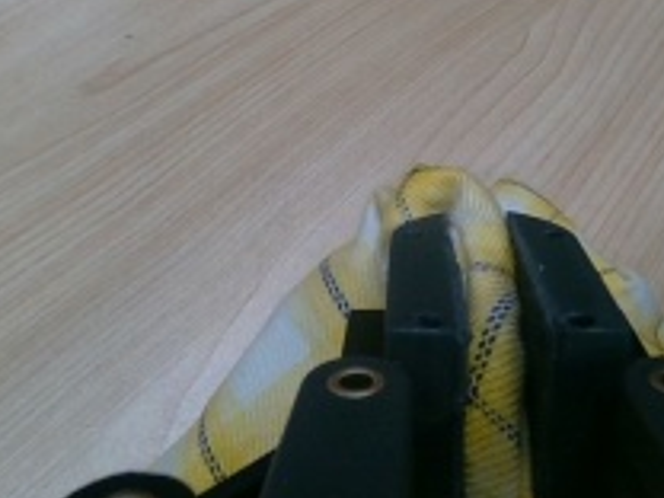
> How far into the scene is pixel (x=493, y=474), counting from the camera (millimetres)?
Looks like 83 mm.
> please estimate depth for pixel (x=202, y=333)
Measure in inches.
8 in, roughly.
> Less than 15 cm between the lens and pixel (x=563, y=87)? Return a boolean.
false
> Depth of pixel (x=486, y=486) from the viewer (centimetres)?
I'd estimate 8 cm.
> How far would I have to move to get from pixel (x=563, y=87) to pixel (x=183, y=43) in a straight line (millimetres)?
Approximately 149 mm.
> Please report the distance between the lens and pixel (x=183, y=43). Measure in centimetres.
Around 26 cm.
